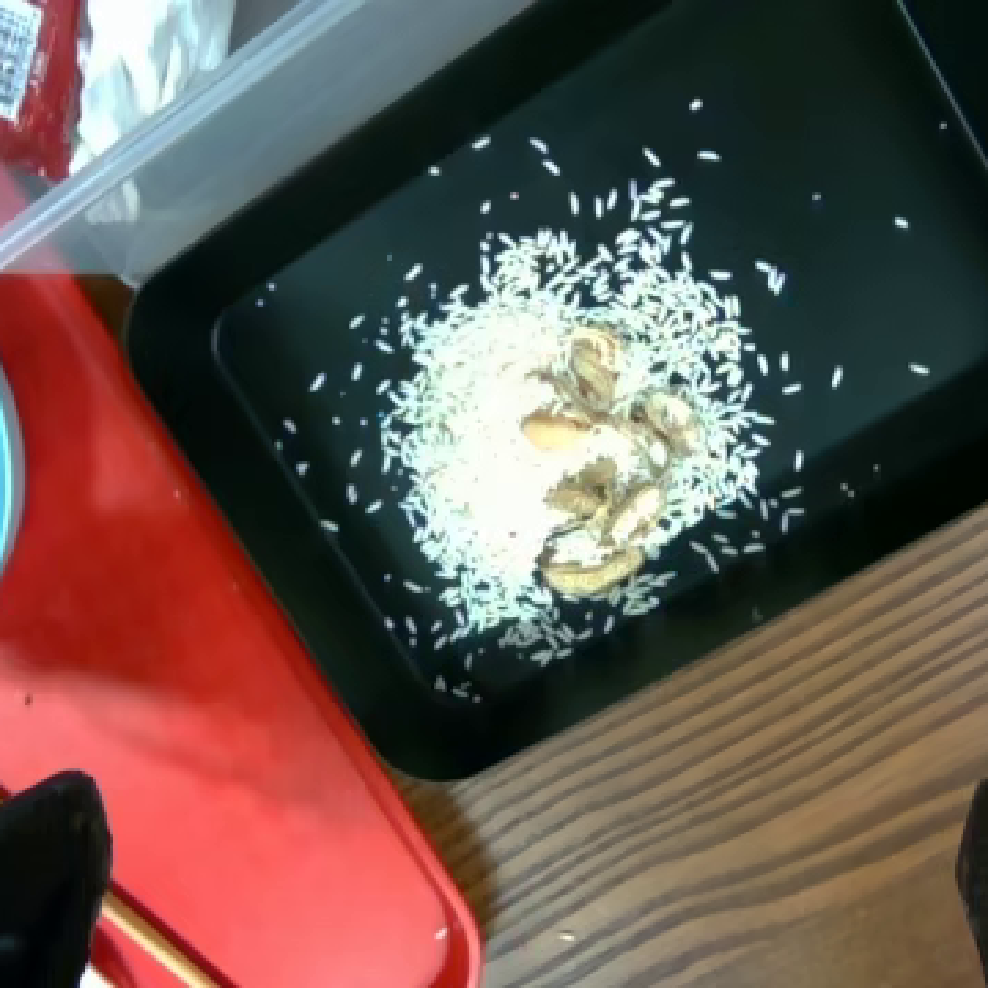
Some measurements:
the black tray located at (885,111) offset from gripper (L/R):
right 11 cm
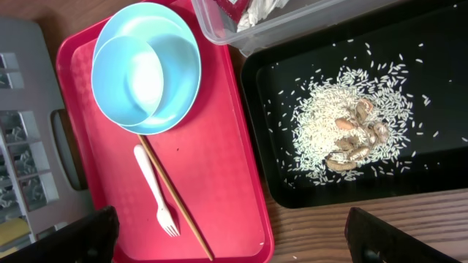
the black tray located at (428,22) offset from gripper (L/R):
right 20 cm
